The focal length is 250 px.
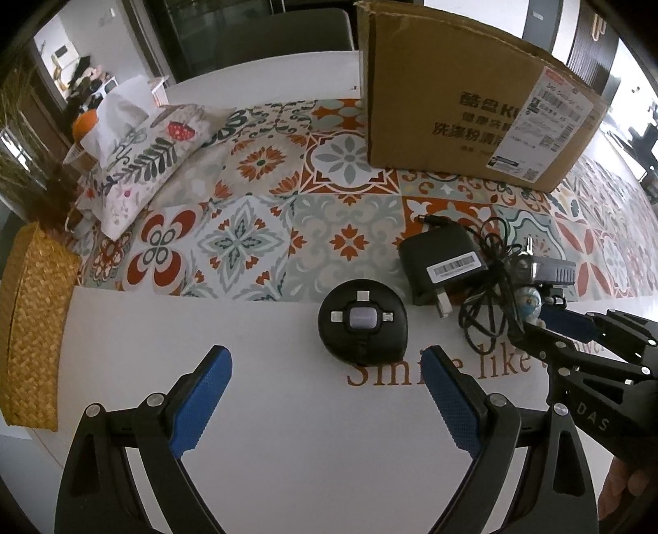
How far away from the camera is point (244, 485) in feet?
0.425

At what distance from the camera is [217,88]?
0.364 metres

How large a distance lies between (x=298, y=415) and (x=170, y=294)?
0.482 feet

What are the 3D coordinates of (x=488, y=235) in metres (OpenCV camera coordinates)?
(0.141, -0.038, 0.186)

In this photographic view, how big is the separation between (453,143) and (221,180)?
9.14 inches

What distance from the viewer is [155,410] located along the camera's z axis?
61mm

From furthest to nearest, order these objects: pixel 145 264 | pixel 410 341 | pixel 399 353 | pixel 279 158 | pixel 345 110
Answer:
pixel 345 110, pixel 279 158, pixel 145 264, pixel 410 341, pixel 399 353

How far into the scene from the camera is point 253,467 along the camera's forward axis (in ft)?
0.445

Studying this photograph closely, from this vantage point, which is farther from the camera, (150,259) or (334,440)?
(150,259)

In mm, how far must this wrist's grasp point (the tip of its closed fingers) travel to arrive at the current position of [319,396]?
48

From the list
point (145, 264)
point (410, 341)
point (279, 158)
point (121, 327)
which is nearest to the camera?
point (410, 341)

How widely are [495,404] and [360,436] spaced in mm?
104

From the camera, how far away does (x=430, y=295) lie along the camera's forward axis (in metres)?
0.150

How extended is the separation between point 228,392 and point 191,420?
96mm

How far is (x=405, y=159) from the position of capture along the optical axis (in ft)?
0.678

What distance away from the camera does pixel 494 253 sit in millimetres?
163

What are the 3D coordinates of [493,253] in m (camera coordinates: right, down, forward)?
(0.128, -0.020, 0.163)

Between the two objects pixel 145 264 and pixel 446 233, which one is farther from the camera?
pixel 145 264

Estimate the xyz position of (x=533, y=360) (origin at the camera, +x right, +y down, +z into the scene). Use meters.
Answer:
(0.165, 0.064, 0.143)

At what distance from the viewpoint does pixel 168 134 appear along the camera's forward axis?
0.218 metres

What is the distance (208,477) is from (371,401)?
139 mm

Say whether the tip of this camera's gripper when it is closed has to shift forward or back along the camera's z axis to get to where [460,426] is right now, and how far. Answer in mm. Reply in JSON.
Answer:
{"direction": "back", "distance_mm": 61}

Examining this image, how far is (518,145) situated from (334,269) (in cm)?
20.7

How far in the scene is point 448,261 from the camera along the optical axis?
0.149 metres

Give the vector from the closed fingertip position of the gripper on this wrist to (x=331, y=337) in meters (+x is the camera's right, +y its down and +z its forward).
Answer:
(0.003, -0.001, 0.014)

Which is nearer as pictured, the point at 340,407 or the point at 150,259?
the point at 340,407

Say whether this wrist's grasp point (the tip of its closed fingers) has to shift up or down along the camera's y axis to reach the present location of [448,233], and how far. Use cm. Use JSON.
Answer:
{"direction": "up", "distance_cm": 6.7}
